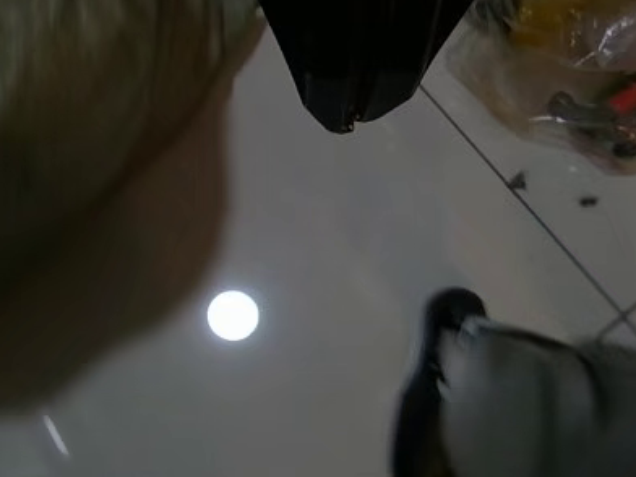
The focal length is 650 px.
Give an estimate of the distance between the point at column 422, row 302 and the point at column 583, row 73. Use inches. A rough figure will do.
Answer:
Approximately 11 inches.
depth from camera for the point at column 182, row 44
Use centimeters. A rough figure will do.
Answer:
Close to 63 centimeters.
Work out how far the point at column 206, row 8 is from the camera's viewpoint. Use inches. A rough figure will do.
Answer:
Estimated at 27 inches.
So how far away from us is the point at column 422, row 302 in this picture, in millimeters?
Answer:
About 640 millimeters.
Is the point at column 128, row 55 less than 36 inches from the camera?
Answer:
yes
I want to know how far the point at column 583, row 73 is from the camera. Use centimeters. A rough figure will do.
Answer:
Close to 67 centimeters.
